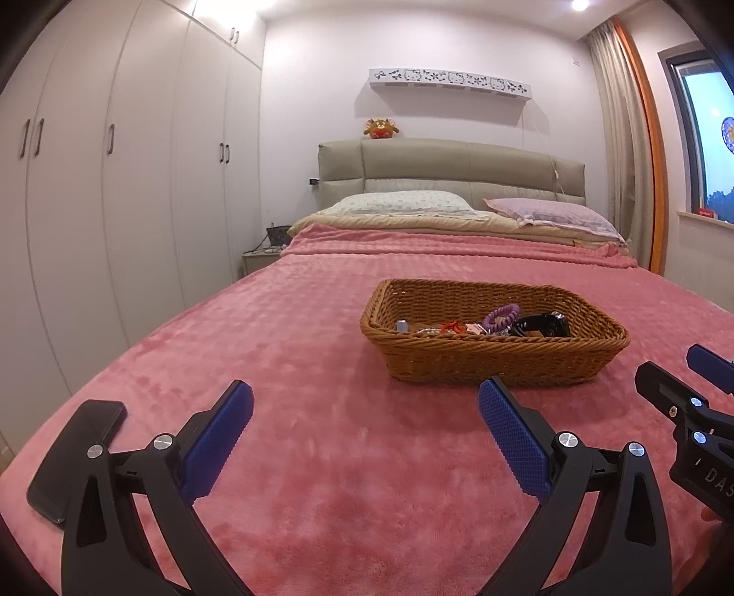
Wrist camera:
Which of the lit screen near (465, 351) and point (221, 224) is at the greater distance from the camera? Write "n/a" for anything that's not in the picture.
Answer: n/a
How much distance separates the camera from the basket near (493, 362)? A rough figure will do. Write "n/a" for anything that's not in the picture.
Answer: 23 centimetres.
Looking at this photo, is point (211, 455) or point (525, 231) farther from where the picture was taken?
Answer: Point (525, 231).
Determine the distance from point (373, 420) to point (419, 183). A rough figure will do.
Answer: 164 centimetres.
